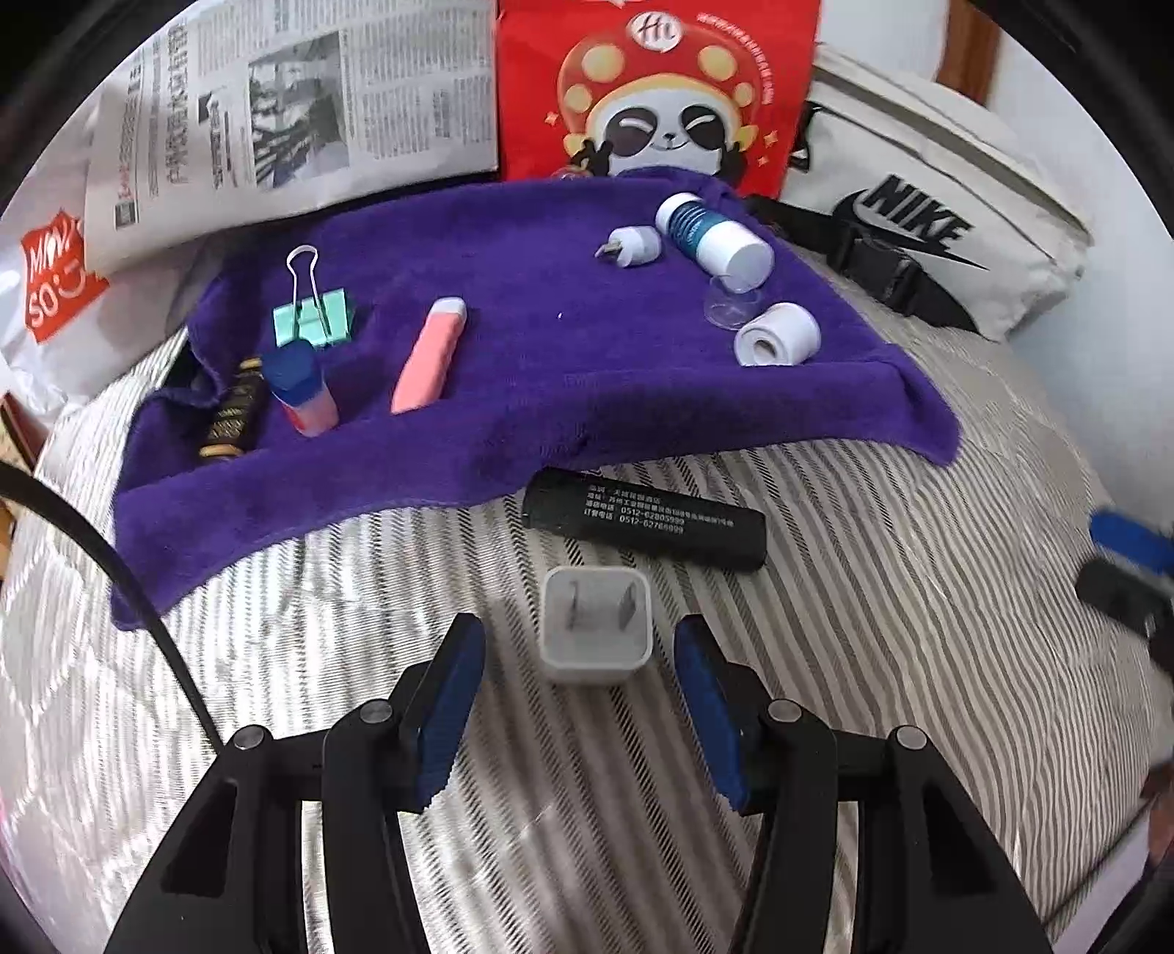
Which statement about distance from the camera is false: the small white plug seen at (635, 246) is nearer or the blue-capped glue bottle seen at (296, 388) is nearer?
The small white plug is nearer
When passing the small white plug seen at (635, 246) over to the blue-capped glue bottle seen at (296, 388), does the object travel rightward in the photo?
No
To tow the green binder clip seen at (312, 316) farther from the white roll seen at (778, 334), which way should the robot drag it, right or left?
Left
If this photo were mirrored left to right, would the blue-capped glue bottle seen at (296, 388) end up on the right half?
Yes
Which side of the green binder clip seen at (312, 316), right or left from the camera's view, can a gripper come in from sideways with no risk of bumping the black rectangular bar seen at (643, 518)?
Left
